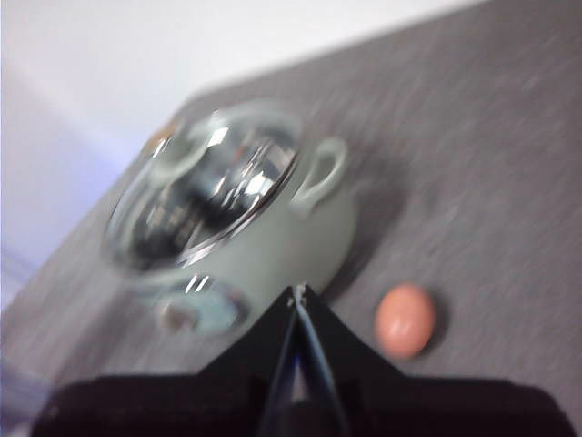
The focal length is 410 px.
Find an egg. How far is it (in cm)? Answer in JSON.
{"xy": [406, 319], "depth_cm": 31.4}
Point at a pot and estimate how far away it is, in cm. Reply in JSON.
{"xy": [274, 232], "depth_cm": 33.6}
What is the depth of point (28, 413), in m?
0.52
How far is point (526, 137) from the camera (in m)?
0.42
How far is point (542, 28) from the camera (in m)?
0.53
